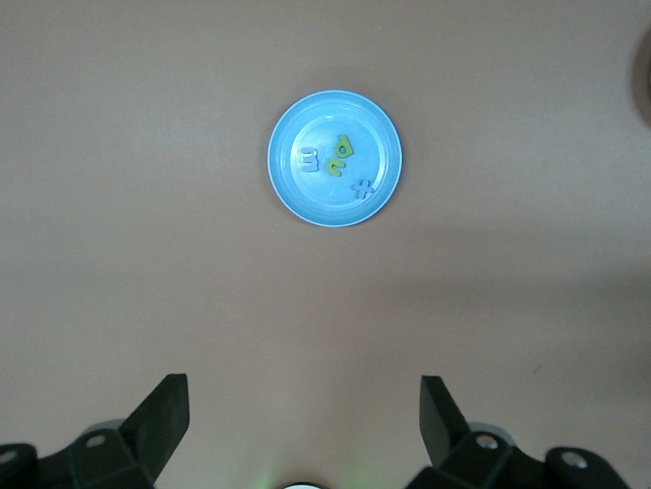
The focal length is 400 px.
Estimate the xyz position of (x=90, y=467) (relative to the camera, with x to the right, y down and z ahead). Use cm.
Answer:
(-5.7, 5.2, 9.3)

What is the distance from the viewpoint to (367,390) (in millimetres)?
676

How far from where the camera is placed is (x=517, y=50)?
570mm

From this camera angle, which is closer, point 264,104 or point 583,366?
point 264,104

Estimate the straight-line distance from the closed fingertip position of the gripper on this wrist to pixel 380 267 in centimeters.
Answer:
48.2

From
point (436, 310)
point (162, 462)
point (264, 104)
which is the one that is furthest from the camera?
point (436, 310)

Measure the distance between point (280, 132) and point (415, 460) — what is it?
0.605 meters

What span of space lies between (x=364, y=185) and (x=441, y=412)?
0.507 meters

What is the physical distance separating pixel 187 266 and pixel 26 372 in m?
0.359

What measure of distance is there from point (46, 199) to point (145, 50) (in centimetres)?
28.8

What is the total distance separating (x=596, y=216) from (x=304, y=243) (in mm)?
460

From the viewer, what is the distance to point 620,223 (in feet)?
2.006

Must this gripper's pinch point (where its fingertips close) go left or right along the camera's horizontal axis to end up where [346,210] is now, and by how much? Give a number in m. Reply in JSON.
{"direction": "right", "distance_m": 0.038}

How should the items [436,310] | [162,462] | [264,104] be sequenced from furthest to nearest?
[436,310]
[264,104]
[162,462]

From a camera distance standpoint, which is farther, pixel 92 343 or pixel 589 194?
pixel 92 343

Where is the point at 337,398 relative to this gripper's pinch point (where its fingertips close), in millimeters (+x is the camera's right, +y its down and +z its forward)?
(25, 197, 516)

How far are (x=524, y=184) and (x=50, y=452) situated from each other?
94.8 cm

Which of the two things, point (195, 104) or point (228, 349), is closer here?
point (195, 104)

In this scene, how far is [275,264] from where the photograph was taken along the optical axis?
641 millimetres

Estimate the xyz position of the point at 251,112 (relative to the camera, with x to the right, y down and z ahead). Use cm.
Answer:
(-11.7, -20.7, 59.9)

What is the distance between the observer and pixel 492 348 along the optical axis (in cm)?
65.5

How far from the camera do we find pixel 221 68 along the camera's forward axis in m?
0.589

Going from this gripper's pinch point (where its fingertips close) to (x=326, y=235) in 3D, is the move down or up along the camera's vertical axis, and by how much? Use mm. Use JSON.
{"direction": "up", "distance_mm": 83}

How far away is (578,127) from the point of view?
58.7 cm

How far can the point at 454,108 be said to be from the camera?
0.588 m

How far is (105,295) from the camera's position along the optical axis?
2.169ft

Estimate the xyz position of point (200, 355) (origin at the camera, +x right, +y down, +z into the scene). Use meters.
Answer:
(-0.219, 0.182, 0.674)
